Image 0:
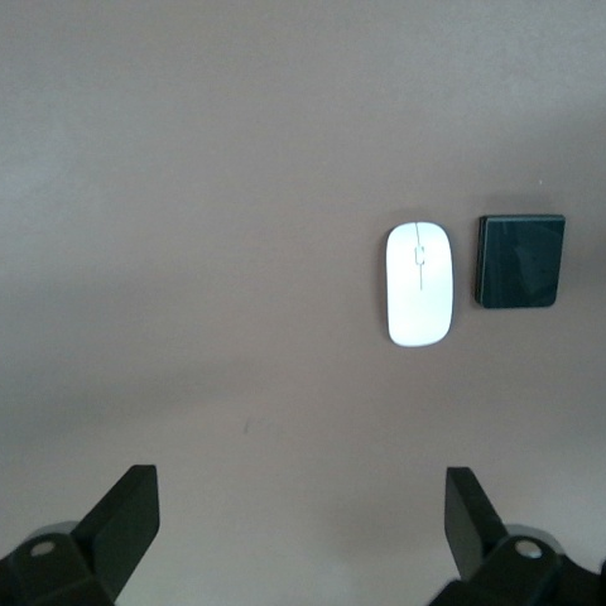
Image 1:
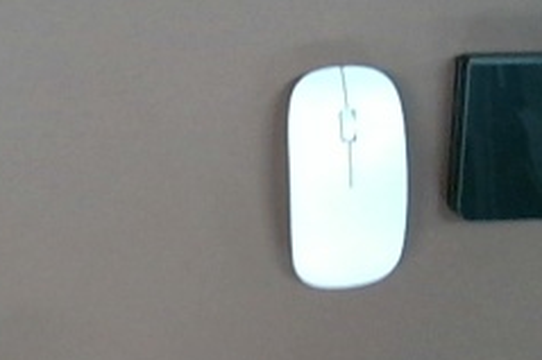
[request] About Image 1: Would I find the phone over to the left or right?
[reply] Right
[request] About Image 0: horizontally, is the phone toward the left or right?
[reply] Right
